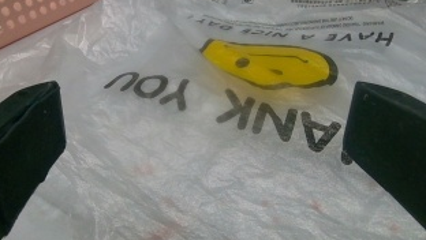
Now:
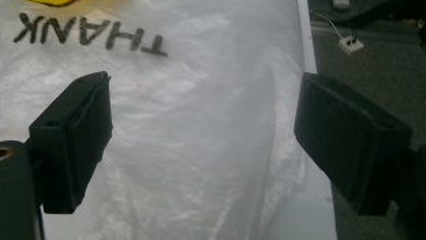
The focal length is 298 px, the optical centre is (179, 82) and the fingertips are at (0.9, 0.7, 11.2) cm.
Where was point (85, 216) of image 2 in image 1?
out of view
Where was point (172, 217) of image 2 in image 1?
out of view
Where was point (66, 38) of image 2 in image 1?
[288, 135]
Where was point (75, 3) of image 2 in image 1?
[285, 89]
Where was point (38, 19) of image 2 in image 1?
[250, 102]
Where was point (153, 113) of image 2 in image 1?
out of view
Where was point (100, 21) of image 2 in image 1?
[327, 121]
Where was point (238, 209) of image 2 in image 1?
out of view
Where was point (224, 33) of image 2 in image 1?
out of view
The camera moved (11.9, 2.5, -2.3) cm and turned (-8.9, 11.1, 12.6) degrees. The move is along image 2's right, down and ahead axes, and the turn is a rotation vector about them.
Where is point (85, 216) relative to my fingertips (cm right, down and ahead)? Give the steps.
In image 1: out of view, so can't triangulate
Estimated depth ≈ 14.3 cm
Right of the camera = (x - centre x) × depth / focal length = (85 - 179) × 14.3 / 298 = -4.5 cm
Down from the camera = (y - centre y) × depth / focal length = (216 - 82) × 14.3 / 298 = 6.4 cm
Offset = (right, down, depth) - fingertips = (-4.5, 6.4, 14.3) - (0.9, 0.7, 11.2) = (-5.4, 5.7, 3.1) cm
Would the fingertips close on that exact spot? no
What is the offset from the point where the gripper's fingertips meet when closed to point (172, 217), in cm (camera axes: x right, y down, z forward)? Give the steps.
In image 1: out of view, so can't triangulate
Estimated depth ≈ 13.9 cm
Right of the camera = (x - centre x) × depth / focal length = (172 - 179) × 13.9 / 298 = -0.3 cm
Down from the camera = (y - centre y) × depth / focal length = (217 - 82) × 13.9 / 298 = 6.3 cm
Offset = (right, down, depth) - fingertips = (-0.3, 6.3, 13.9) - (0.9, 0.7, 11.2) = (-1.2, 5.6, 2.7) cm
Would the fingertips close on that exact spot? no
